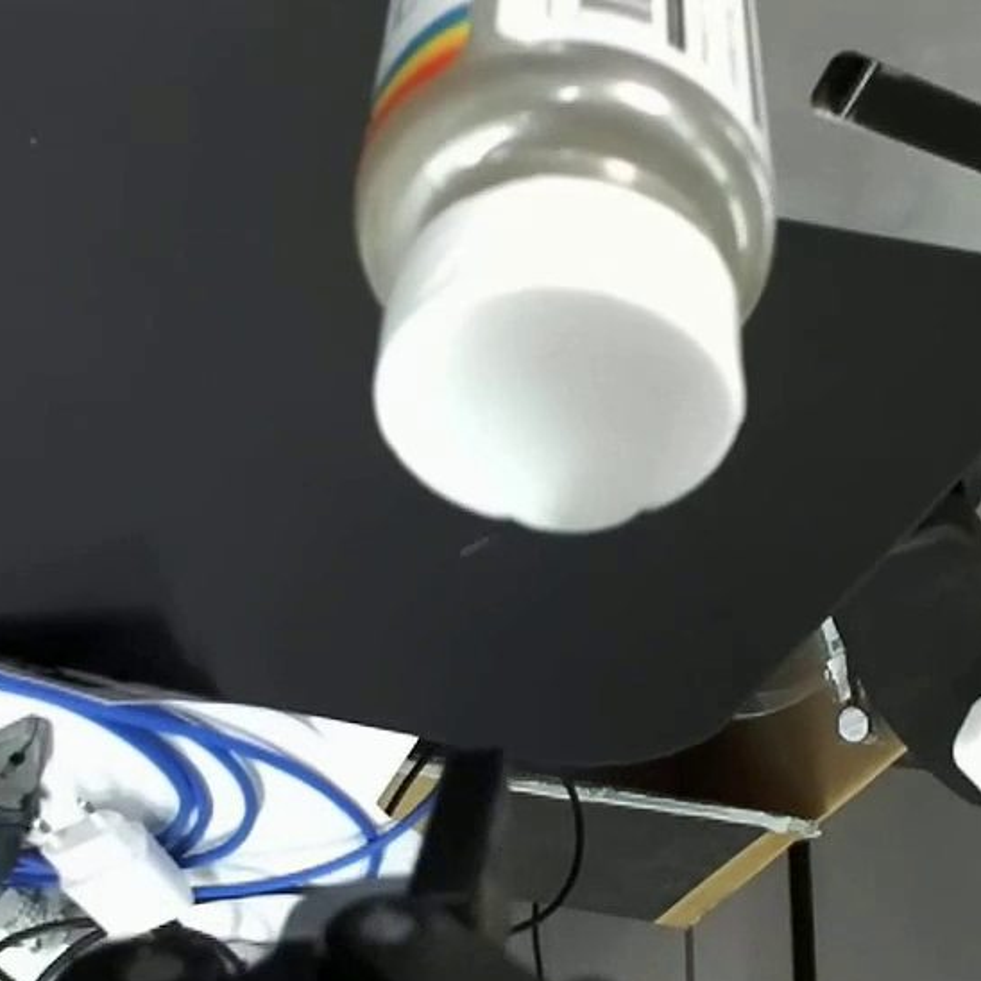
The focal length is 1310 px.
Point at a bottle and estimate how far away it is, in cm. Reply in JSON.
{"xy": [566, 194], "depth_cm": 13.5}
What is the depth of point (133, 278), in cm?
29.0
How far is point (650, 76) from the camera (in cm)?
14.0
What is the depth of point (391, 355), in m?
0.138
